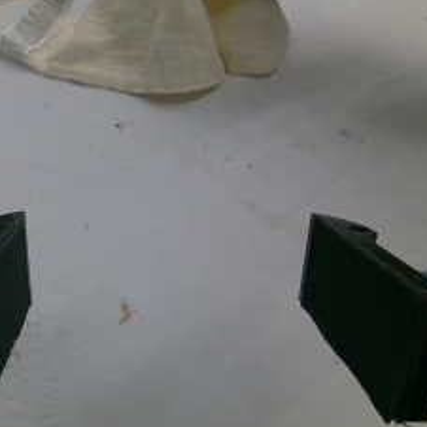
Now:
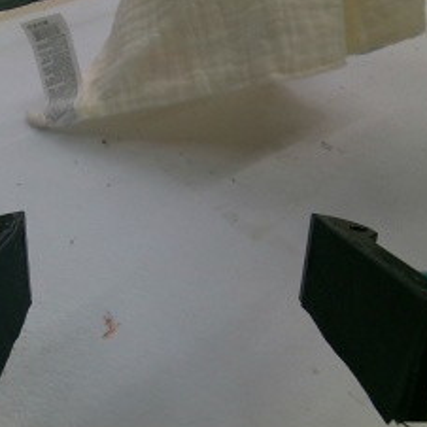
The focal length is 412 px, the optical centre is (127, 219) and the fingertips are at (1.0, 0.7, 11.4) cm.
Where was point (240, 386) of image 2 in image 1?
[257, 375]
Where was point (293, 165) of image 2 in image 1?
[312, 152]
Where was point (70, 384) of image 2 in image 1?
[86, 370]
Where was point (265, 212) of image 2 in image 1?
[283, 200]
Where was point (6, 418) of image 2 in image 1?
[21, 403]
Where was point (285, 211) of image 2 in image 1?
[304, 200]
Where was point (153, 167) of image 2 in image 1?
[169, 151]
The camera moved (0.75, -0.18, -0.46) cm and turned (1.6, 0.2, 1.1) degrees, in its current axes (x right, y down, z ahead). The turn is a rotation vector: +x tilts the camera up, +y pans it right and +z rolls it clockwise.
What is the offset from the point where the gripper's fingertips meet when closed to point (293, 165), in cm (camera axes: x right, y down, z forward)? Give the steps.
In image 1: (312, 152)
Lens distortion: small
With the camera's turn undone = (312, 152) rotated by (-1.6, -0.2, -1.1) degrees = (308, 160)
Parallax in x = 308 − 293 = 15 px
Pixels from centre = 308 − 127 = 181 px
Depth = (focal length × move right − pixels from centre × move ahead) / parallax = (412 × 0.75 − 181 × (-0.46)) / 15 = (309 − (-83.26)) / 15 = 392.26 / 15 = 26.2 cm
Right of the camera = (x − centre x) × depth / focal length = (293 − 127) × 26.2 / 412 = 10.6 cm
Down from the camera = (y − centre y) × depth / focal length = (165 − 219) × 26.2 / 412 = -3.4 cm
Offset = (right, down, depth) − fingertips = (10.6, -3.4, 26.2) − (1.0, 0.7, 11.4) = (9.6, -4.1, 14.8) cm
Would the fingertips close on that exact spot? no
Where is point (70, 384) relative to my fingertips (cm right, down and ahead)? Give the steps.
In image 1: (86, 370)
Lens distortion: small
With the camera's turn undone = (86, 370) rotated by (-1.6, -0.2, -1.1) degrees = (87, 384)
Parallax in x = 87 − 70 = 17 px
Pixels from centre = 87 − 127 = -40 px
Depth = (focal length × move right − pixels from centre × move ahead) / parallax = (412 × 0.75 − (-40) × (-0.46)) / 17 = (309 − 18.4) / 17 = 290.6 / 17 = 17.1 cm
Right of the camera = (x − centre x) × depth / focal length = (70 − 127) × 17.1 / 412 = -2.4 cm
Down from the camera = (y − centre y) × depth / focal length = (384 − 219) × 17.1 / 412 = 6.8 cm
Offset = (right, down, depth) − fingertips = (-2.4, 6.8, 17.1) − (1.0, 0.7, 11.4) = (-3.4, 6.1, 5.7) cm
Would the fingertips close on that exact spot? no
